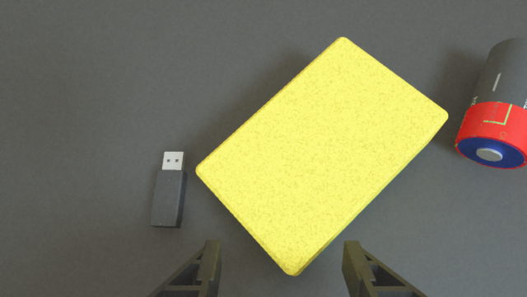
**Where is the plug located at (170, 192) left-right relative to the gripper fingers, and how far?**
That's 6.1 centimeters to the left.

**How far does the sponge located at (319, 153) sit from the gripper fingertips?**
Around 5.0 centimeters, I'd say.

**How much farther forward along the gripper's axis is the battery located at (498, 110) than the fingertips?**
I'd say 3.5 centimeters.

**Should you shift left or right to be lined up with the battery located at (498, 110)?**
The answer is right.

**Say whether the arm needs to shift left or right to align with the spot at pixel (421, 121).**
Confirmed: right.

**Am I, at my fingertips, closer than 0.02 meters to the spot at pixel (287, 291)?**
Nope

